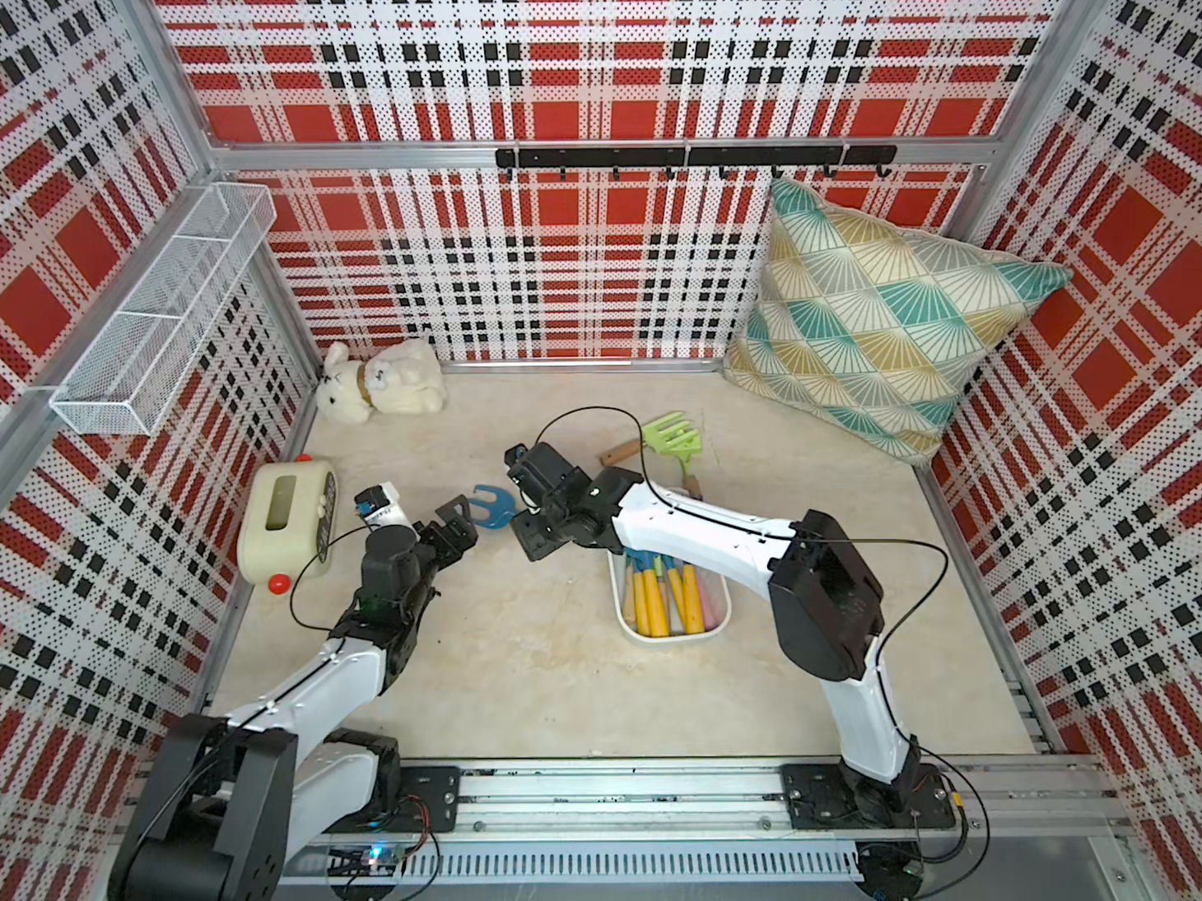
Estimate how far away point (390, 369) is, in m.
1.079
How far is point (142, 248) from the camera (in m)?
0.787
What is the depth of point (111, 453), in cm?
73.8
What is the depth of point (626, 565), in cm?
94.1
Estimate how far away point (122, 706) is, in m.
0.750
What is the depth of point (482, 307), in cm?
119.5
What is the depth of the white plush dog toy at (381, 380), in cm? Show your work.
Edge pixels: (380, 346), (382, 413)
Actual size ≈ 12.6 cm
Size in the image = sqrt((382 - 380)^2 + (413 - 346)^2) = 67 px
Focal length ≈ 600 px
Distance from the camera = focal length * actual size / size in the image = 600 * 12.6 / 67 = 112.8 cm
